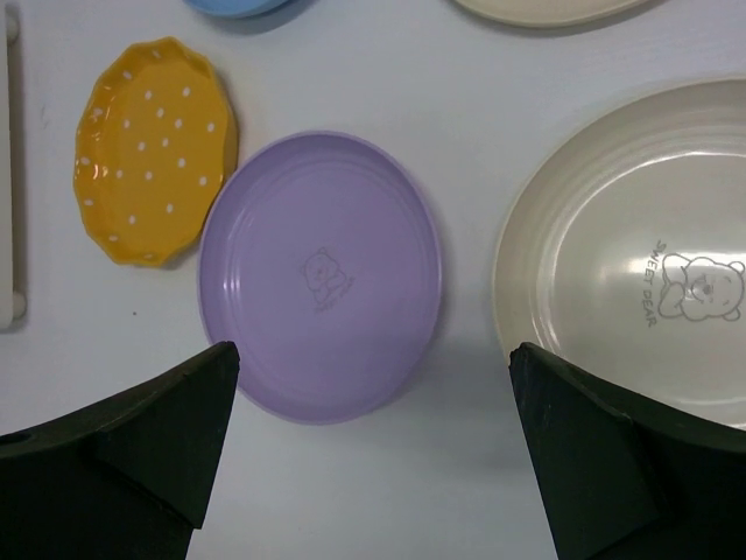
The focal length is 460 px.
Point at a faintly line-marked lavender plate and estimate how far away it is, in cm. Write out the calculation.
Location: (319, 256)
Edge pixels: (320, 132), (320, 422)
Size in pixels = 422 − 132 = 290 px
Physical size ≈ 19.5 cm
Distance from the camera = focal length × physical size ÷ size in pixels = 460 × 19.5 ÷ 290 = 30.9 cm
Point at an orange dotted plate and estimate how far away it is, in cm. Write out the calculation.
Location: (156, 145)
Edge pixels: (100, 245), (203, 57)
Size in pixels = √((203 − 100)² + (245 − 57)²) = 214 px
Physical size ≈ 19.0 cm
Distance from the camera = focal length × physical size ÷ size in pixels = 460 × 19.0 ÷ 214 = 40.8 cm
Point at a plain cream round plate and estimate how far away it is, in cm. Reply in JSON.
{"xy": [620, 265], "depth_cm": 24.6}
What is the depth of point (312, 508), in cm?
33.4
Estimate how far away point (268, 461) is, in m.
0.352
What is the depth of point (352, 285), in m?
0.317
